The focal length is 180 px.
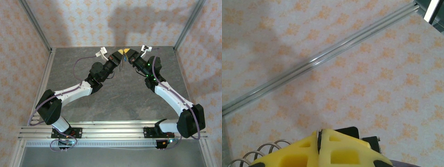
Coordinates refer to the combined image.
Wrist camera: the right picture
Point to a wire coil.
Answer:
(243, 160)

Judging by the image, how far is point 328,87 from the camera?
72.5 cm

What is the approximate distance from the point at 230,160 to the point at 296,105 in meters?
0.30

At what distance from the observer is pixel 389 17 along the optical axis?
77.4cm

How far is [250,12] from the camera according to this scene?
455 millimetres

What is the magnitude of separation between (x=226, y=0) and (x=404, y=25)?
0.68 m

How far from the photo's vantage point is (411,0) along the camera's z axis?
2.560 feet

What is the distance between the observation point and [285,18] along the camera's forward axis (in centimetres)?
52.9

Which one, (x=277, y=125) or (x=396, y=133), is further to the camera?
(x=277, y=125)

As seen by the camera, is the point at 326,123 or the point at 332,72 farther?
the point at 332,72

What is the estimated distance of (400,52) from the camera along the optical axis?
2.432 feet

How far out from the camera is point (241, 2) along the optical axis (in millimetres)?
423

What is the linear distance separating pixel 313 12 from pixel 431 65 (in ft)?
1.57

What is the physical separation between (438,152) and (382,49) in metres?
0.40

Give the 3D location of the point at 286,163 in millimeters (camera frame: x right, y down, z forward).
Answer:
(-18, 32, 72)

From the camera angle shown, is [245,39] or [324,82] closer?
[245,39]

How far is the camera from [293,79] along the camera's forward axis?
756 millimetres

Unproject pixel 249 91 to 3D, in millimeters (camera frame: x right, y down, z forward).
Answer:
(-350, 35, 727)
